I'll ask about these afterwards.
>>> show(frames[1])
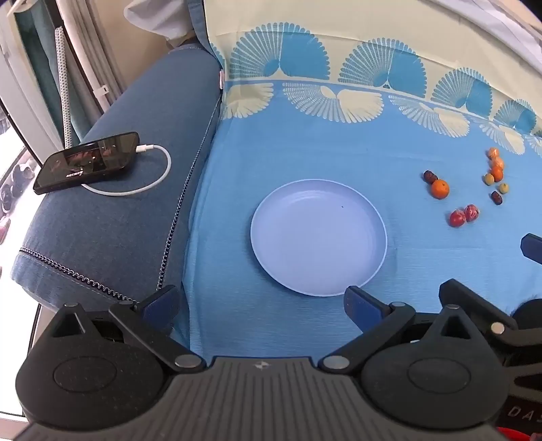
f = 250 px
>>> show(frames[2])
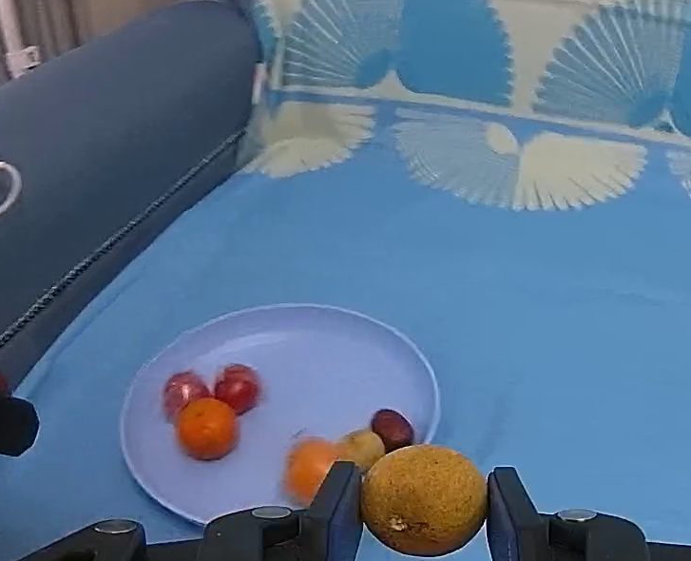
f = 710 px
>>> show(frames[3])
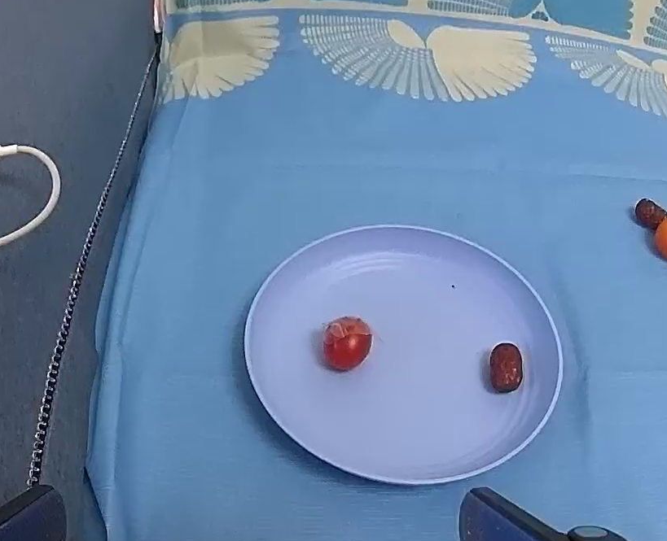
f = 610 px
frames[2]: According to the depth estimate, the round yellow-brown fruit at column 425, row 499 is 129 millimeters from the camera.
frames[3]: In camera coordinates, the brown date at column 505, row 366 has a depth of 369 millimeters.
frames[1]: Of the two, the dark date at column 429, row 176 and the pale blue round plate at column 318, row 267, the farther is the dark date.
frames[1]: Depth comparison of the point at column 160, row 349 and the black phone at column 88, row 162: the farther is the black phone at column 88, row 162.
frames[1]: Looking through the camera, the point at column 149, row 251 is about 289 millimeters away.
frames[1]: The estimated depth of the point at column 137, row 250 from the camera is 269 millimeters.
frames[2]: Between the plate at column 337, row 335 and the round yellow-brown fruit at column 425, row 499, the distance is 380 millimeters.
